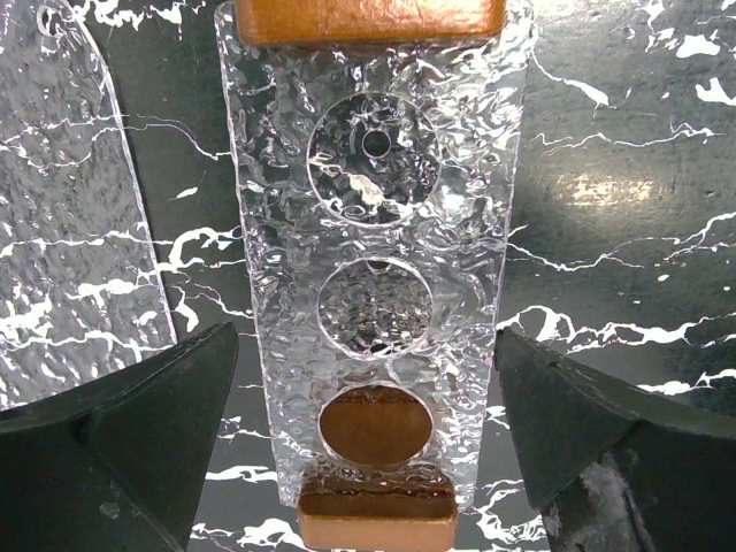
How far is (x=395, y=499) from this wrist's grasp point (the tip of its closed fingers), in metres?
0.066

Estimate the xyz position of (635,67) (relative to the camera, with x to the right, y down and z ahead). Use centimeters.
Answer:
(10.0, -8.0, 16.6)

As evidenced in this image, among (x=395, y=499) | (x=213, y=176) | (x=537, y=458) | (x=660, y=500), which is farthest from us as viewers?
(x=213, y=176)

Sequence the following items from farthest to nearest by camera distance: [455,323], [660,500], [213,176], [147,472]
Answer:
[213,176] → [455,323] → [147,472] → [660,500]

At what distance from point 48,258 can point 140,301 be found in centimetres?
4.6

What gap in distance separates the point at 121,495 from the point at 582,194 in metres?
0.187

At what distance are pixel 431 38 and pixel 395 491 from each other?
0.151m

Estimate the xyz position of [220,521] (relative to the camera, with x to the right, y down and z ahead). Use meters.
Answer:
(-0.095, 0.154, 0.283)

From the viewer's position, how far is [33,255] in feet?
0.683

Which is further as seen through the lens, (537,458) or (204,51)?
(204,51)

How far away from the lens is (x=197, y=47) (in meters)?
0.170

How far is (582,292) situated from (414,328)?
0.360 ft

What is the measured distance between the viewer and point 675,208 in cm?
18.8

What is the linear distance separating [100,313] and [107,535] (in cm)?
16.8

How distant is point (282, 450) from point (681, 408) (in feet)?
0.413

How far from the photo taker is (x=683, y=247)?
0.195m

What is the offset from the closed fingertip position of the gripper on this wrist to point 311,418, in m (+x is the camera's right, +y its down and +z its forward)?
(-0.018, 0.028, 0.005)

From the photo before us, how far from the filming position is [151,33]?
0.168 meters

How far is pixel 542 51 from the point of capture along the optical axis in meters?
0.165

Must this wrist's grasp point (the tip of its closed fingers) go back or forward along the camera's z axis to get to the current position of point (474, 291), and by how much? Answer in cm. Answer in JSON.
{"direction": "back", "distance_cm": 1.9}

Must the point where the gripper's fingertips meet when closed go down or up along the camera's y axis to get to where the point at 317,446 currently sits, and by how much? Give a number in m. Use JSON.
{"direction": "down", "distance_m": 0.041}

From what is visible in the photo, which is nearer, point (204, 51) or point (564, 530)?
point (564, 530)

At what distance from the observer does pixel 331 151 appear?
4.51 inches

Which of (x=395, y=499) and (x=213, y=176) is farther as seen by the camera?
(x=213, y=176)

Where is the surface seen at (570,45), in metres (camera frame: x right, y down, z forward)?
(0.075, -0.087, 0.164)

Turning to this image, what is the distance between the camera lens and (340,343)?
140 mm

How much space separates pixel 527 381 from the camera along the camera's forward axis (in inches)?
4.72
